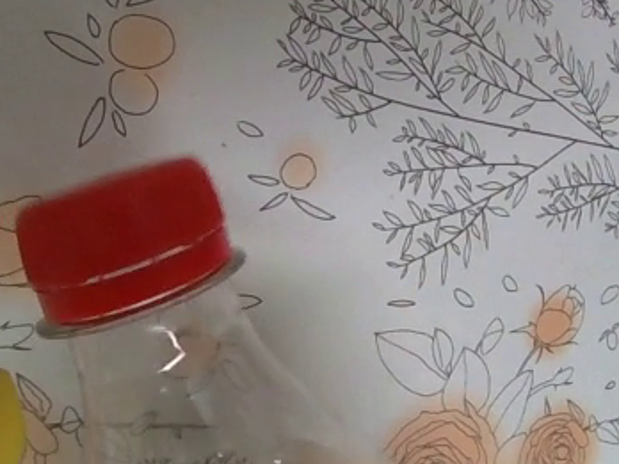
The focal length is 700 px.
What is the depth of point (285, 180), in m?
0.152
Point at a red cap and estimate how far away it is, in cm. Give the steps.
Position in the image: (118, 246)
Edge pixels: (26, 275), (220, 211)
Span in the image = √((220 − 26)² + (275 − 211)²) = 204 px
Actual span ≈ 3.7 cm
Distance from the camera = focal length × actual span / span in the image = 700 × 3.7 / 204 = 12.7 cm
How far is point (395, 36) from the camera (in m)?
0.165
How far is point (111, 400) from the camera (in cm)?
13.5
